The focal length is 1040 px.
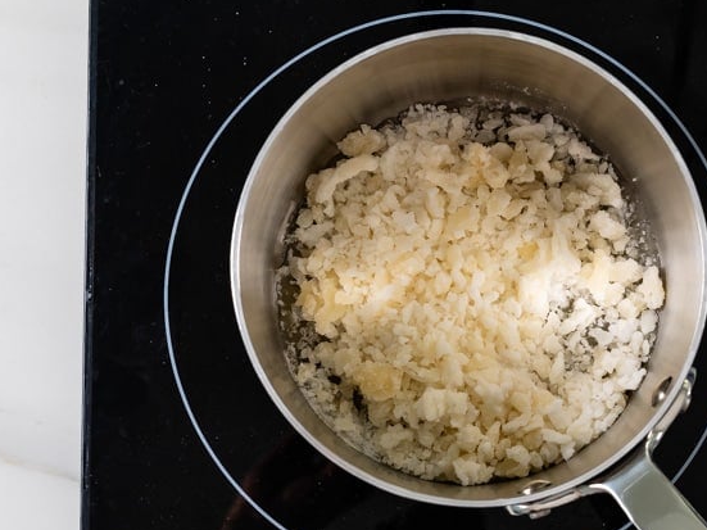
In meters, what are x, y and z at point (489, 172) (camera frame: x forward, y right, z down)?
(0.55, 0.07, -0.05)

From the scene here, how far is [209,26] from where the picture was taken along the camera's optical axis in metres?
0.58

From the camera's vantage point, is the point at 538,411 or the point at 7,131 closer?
the point at 538,411

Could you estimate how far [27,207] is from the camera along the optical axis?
2.06ft

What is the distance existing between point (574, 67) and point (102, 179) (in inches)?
10.0

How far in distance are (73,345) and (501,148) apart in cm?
27

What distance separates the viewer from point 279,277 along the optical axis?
57cm

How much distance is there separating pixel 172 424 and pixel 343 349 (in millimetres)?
100

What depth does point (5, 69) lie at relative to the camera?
0.63 m

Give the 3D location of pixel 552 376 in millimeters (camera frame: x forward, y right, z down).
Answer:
(527, 102, 57)

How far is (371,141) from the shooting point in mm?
570

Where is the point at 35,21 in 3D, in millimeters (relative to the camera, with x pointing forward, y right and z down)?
(636, -187, -142)

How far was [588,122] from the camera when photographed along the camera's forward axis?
566mm

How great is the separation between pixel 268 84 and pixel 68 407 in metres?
0.22

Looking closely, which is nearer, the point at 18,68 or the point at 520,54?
the point at 520,54

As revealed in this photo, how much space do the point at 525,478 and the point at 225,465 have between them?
159 millimetres

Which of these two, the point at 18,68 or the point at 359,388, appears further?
the point at 18,68

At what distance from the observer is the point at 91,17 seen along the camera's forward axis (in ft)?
1.91

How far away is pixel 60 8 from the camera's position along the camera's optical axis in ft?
2.08

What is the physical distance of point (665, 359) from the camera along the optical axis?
0.52 metres

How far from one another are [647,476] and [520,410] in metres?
0.07
